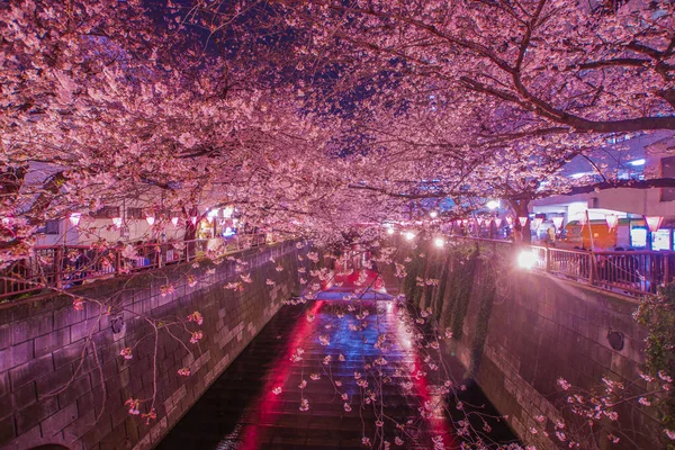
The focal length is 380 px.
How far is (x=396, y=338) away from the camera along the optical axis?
19.7 m

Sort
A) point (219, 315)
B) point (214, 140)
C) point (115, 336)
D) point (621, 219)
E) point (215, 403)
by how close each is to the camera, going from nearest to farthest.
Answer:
1. point (214, 140)
2. point (115, 336)
3. point (215, 403)
4. point (219, 315)
5. point (621, 219)

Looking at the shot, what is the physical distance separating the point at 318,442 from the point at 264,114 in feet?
28.4

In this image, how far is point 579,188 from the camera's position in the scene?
7.92 meters

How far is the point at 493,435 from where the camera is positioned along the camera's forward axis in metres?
10.3

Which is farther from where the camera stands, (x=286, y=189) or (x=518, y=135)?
(x=286, y=189)

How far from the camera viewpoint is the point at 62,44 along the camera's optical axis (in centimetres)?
732

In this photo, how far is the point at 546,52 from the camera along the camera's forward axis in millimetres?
5660

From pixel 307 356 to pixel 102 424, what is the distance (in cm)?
996

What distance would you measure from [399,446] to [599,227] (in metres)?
17.7

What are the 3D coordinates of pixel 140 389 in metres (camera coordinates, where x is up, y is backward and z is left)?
(-4.11, -9.39, 4.92)

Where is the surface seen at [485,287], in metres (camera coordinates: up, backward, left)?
(-2.36, -14.25, -5.59)

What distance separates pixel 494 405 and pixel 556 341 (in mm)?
3716

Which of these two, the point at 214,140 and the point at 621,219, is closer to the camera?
the point at 214,140

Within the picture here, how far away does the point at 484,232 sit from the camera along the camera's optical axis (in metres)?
25.8

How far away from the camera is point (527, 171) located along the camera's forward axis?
437 inches

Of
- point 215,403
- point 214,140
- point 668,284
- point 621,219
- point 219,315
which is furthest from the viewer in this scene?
point 621,219

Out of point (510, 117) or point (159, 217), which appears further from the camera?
point (510, 117)

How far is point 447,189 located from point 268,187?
4430 millimetres

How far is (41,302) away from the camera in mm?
6598

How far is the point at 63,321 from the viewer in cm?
715

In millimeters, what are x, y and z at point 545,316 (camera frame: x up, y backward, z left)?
(-2438, -10023, -5520)

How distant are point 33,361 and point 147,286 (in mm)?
3818
